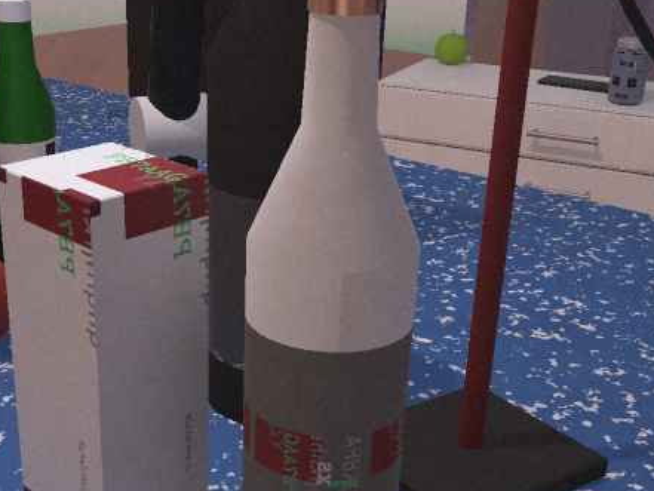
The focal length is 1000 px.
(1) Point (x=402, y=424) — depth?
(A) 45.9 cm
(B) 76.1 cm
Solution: (A)
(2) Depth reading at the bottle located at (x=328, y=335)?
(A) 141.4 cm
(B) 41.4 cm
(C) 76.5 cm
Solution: (B)
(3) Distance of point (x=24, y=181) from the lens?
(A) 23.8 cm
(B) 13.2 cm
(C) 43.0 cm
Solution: (C)
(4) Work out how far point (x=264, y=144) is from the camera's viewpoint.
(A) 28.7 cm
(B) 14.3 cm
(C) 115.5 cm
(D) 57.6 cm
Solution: (D)
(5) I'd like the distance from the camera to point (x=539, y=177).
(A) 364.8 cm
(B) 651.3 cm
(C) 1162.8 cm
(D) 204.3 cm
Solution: (D)
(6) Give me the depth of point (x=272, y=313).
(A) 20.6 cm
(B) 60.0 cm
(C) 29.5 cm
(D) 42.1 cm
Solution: (D)
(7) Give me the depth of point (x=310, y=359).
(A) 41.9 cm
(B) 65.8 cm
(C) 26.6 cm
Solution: (A)
